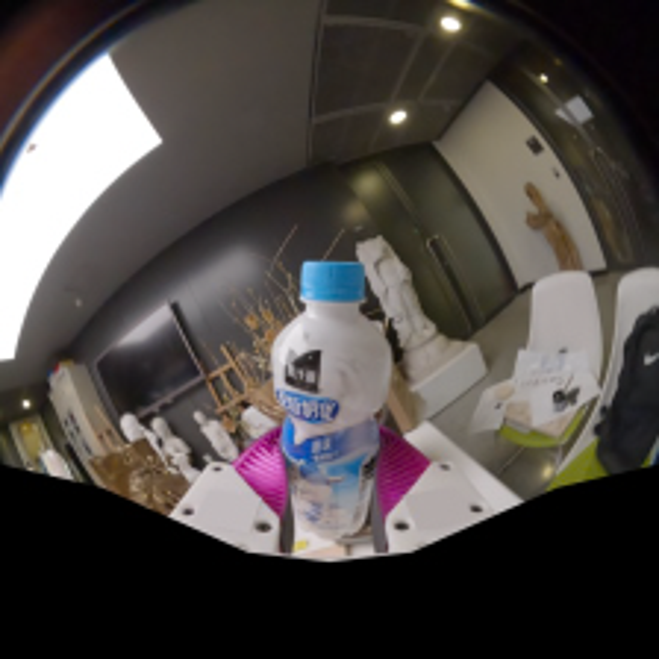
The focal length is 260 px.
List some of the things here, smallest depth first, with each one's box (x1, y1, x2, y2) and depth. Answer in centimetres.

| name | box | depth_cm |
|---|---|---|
| white pedestal | [412, 344, 488, 418] | 189.9 |
| white statue | [121, 415, 168, 465] | 206.7 |
| white statue | [356, 235, 465, 385] | 209.8 |
| white statue | [194, 412, 238, 462] | 214.6 |
| black television | [97, 306, 203, 418] | 227.6 |
| wooden easel | [206, 344, 247, 415] | 237.5 |

